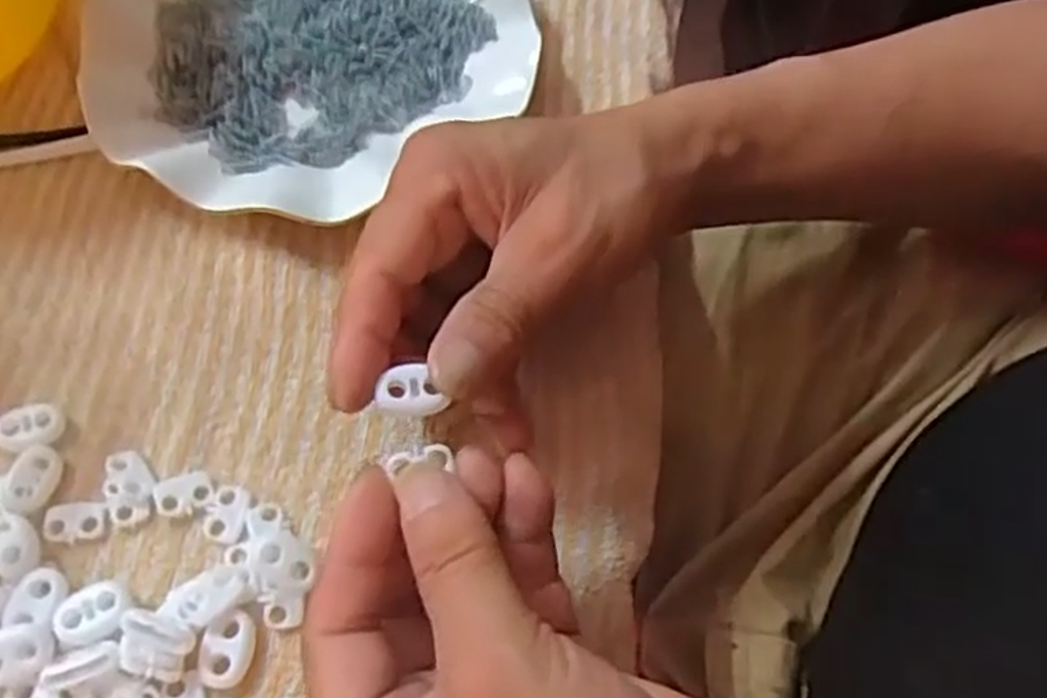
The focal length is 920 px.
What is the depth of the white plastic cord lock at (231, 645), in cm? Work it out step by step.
Edges: (228, 613), (227, 690)
Physical size ≈ 2.3 cm
Size in the image = sqrt((228 - 227)^2 + (690 - 613)^2) = 77 px
Depth = focal length * physical size / size in the image = 920 * 2.3 / 77 = 27.5 cm
